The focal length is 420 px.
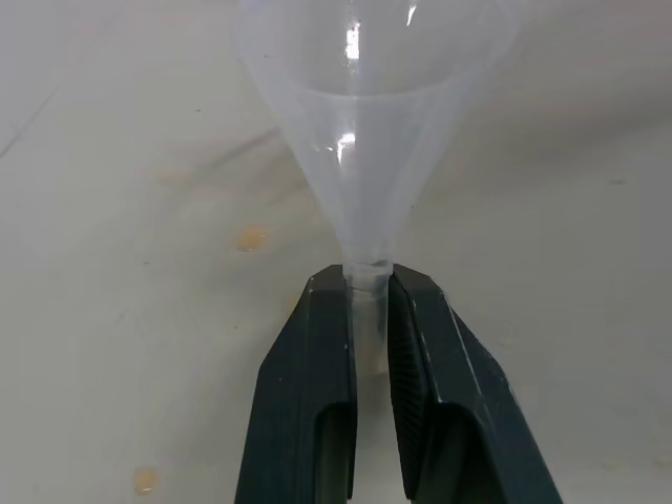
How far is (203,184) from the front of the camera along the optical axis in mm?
140

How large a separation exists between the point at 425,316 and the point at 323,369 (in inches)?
0.79

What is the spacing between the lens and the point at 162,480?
0.094 m

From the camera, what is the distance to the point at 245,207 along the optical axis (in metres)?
0.130

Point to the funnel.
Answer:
(370, 126)

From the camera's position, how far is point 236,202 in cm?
13.3

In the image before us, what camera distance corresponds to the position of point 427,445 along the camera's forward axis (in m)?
0.063

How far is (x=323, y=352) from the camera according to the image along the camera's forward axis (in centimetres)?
6.5

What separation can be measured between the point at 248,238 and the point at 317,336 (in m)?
0.065

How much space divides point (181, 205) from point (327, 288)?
0.082 meters

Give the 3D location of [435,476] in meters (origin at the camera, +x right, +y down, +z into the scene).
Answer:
(0.016, 0.035, 0.066)

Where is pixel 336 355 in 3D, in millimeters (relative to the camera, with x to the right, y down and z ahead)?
(0, 16, 64)

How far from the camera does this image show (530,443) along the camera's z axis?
0.057 m

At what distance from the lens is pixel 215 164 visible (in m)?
0.142

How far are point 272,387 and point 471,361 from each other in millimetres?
31
